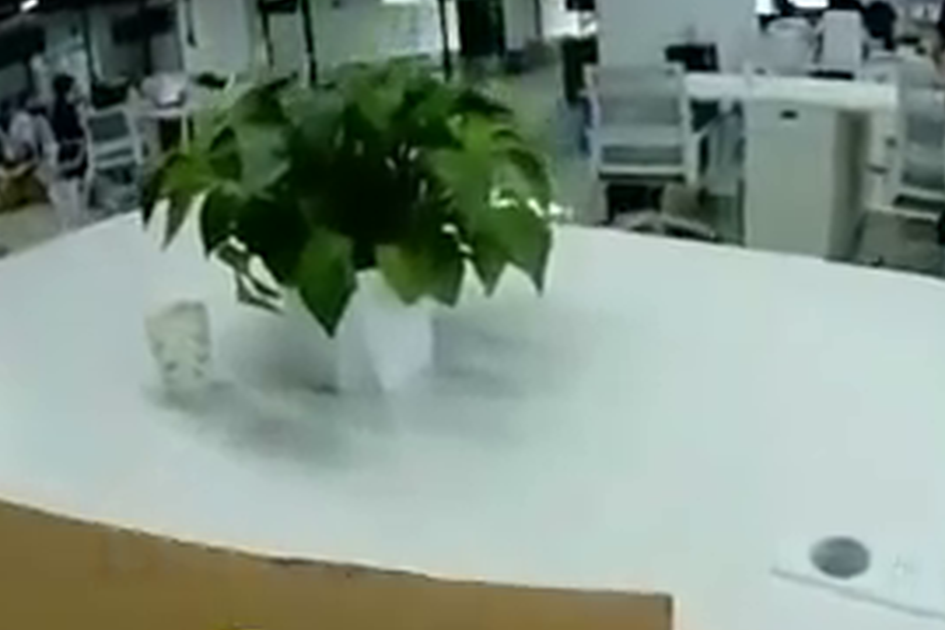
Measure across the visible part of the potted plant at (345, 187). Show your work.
Physical span ~ 23.2 cm
Endpoints: (262, 86), (437, 300)
Span in pixels = sqrt((437 - 262)**2 + (300 - 86)**2) = 276 px
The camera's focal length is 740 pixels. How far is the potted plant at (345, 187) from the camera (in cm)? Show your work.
Depth = focal length * physical span / span in pixels = 740 * 23.2 / 276 = 62.2 cm
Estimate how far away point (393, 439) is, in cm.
61.2
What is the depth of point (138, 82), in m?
5.553
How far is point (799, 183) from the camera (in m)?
2.853
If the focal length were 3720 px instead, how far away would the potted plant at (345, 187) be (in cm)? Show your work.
Depth = focal length * physical span / span in pixels = 3720 * 23.2 / 276 = 312.7 cm
